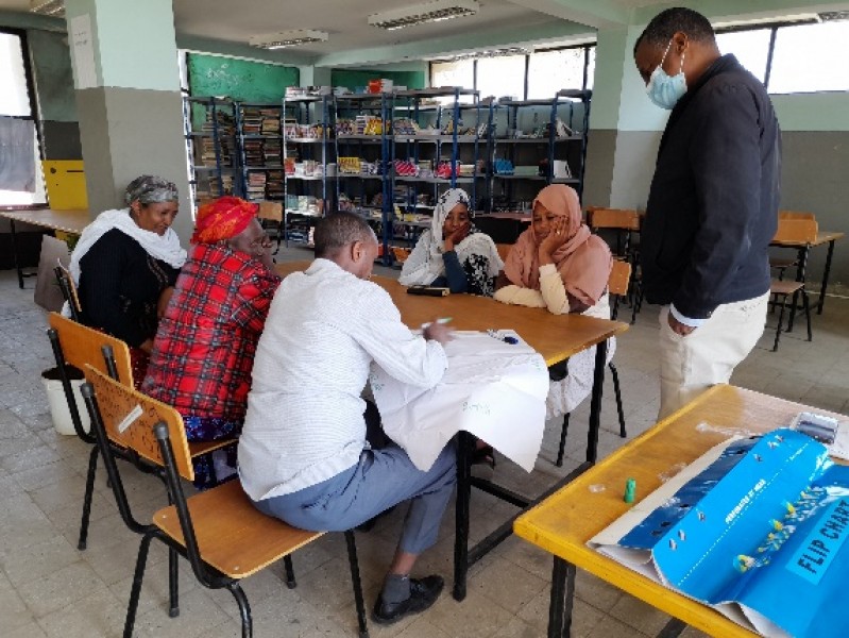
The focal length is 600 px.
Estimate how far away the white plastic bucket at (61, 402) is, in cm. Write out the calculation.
Endpoints: (55, 367), (67, 436)
Real size ≈ 33.1 cm
Size in the image = sqrt((67 - 55)^2 + (436 - 367)^2) = 70 px
Depth = focal length * real size / size in the image = 600 * 33.1 / 70 = 283.7 cm
